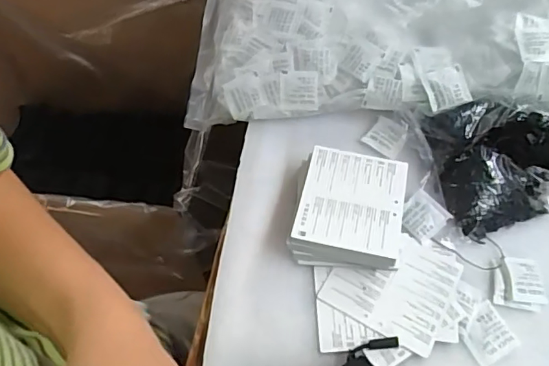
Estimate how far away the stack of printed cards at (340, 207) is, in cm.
45.5
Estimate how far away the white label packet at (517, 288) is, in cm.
43.4
